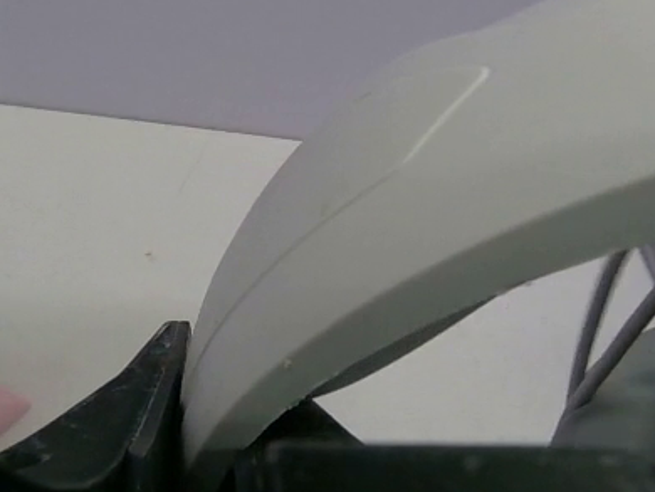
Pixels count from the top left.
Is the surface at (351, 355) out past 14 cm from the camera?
no
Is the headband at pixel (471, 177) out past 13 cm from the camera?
no
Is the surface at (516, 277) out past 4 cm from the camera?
yes
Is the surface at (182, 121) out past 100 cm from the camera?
no
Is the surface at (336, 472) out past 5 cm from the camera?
no
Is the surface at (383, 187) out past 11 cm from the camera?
no
